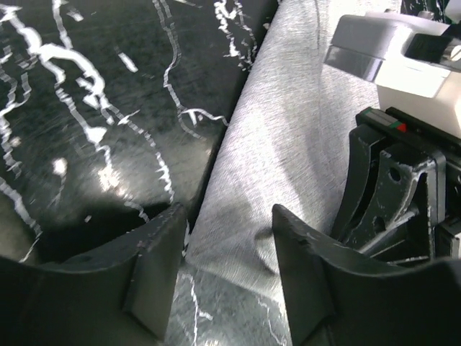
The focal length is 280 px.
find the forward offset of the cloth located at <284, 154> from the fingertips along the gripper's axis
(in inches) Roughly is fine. 2
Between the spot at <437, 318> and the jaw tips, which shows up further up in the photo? The jaw tips
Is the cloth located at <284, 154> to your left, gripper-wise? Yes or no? No
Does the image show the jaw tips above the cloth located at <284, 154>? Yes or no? No
